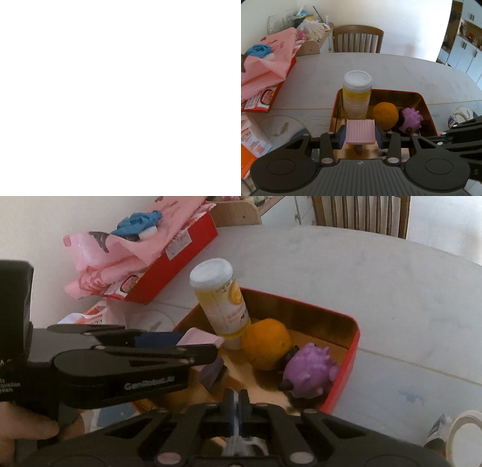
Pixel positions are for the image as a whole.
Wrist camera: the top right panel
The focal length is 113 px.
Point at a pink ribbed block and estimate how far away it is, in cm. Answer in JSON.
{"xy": [360, 131], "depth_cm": 15.5}
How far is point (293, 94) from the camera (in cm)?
28.6
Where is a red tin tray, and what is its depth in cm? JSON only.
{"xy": [424, 113], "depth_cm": 20.4}
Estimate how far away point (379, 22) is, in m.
0.872
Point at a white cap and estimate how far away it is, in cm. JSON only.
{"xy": [358, 78], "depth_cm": 16.0}
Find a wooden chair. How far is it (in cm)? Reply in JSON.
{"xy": [357, 39], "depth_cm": 93.8}
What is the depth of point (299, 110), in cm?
25.1
